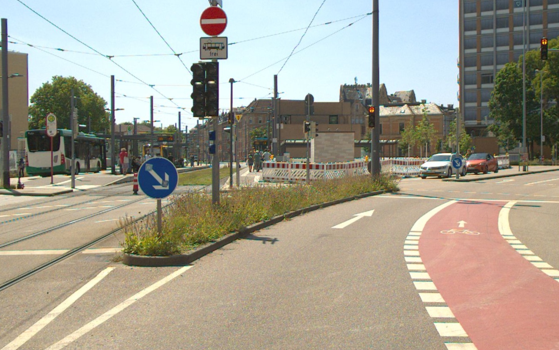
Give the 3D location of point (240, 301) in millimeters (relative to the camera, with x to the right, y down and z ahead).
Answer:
(-408, 1292, 7450)

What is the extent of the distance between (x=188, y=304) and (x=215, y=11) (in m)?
8.42

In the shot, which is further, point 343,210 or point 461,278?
point 343,210

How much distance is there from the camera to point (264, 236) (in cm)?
1307

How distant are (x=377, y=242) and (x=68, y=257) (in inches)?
206

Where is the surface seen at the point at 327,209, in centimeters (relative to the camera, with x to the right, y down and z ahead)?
(136, 92, 1919)

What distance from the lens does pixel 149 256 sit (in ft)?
32.2

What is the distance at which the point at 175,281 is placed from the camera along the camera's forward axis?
8.51 metres

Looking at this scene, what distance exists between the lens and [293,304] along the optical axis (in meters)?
7.25

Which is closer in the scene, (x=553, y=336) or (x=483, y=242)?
(x=553, y=336)

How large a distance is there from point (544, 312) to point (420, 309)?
4.11 ft

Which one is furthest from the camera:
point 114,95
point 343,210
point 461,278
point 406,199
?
point 114,95

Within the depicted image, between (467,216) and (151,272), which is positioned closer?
(151,272)

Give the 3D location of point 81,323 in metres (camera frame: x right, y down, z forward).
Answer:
(-1.84, 1.31, 6.60)

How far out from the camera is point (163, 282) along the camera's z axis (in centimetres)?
850

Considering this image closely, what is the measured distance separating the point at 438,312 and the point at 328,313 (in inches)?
44.5

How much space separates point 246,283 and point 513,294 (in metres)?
3.13

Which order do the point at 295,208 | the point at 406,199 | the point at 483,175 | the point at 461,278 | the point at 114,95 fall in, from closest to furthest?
the point at 461,278, the point at 295,208, the point at 406,199, the point at 483,175, the point at 114,95

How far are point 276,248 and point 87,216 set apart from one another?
28.4 ft

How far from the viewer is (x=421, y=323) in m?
6.33

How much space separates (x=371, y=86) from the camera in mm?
27541

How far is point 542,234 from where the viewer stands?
13704mm

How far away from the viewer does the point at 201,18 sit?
47.6 ft
